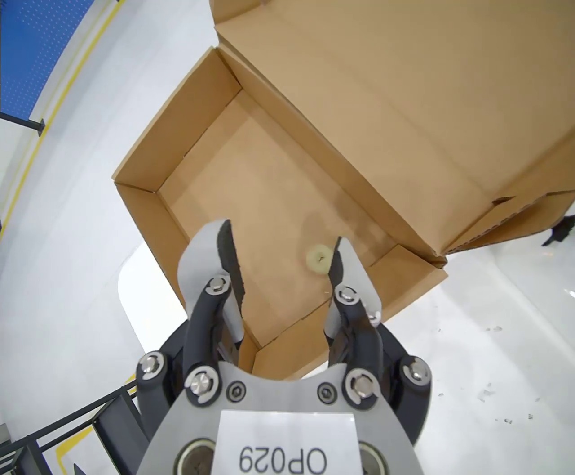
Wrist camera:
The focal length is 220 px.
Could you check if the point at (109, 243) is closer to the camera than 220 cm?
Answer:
Yes.
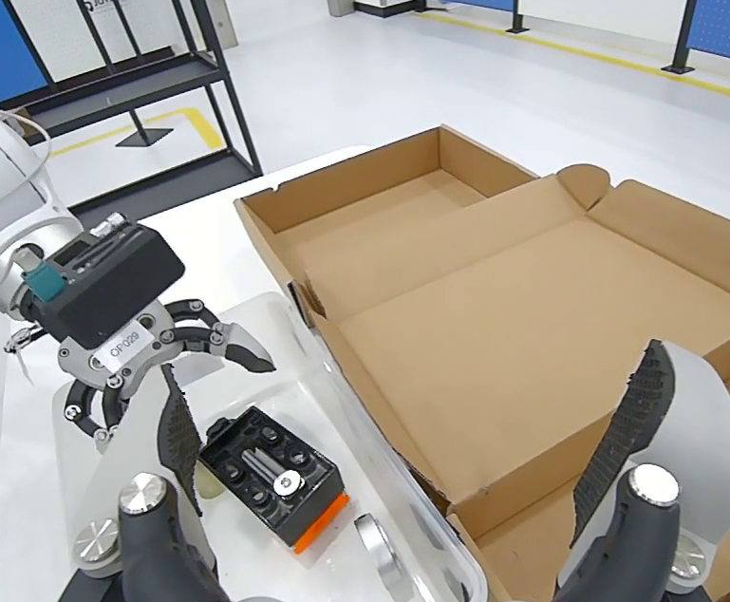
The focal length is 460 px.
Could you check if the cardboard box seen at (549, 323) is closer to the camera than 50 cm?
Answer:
Yes.
